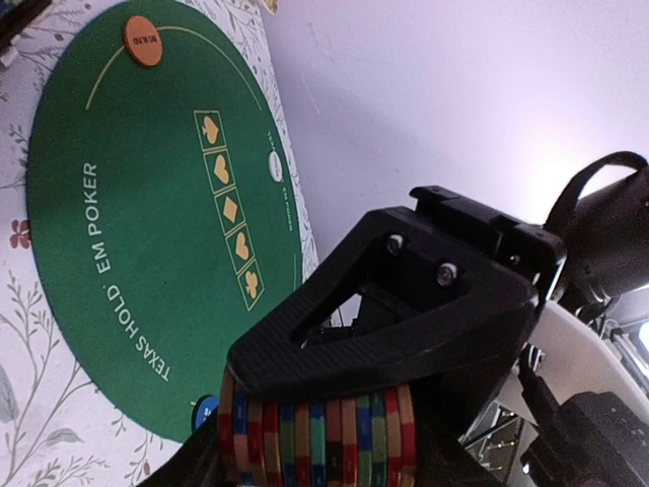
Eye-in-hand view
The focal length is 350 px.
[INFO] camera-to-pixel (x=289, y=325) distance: 0.083 m
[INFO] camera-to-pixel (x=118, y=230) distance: 0.207 m
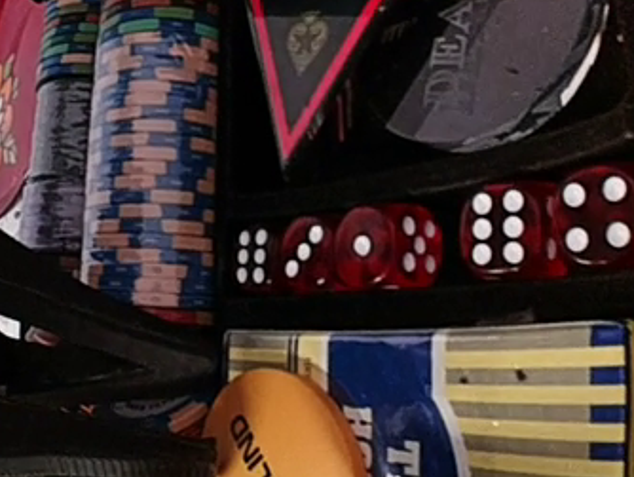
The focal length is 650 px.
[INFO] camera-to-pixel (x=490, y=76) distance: 0.115 m
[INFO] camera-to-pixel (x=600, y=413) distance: 0.080 m
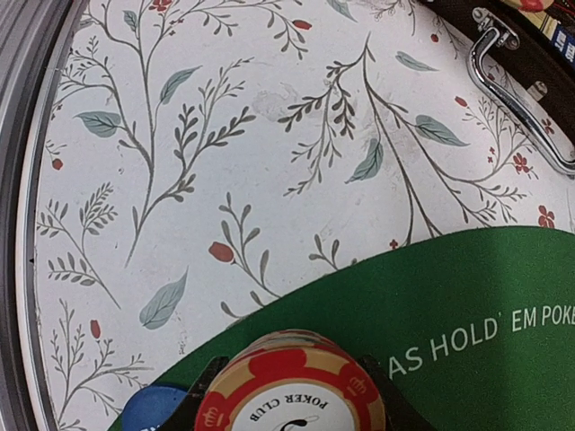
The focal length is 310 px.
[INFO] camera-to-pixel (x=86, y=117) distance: 0.136 m
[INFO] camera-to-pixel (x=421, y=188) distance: 0.132 m
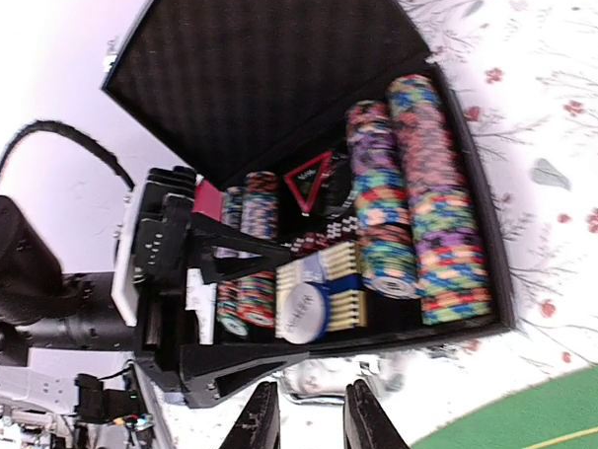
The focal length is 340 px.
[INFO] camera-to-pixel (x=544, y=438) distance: 0.125 m
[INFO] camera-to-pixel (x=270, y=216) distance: 0.331 m
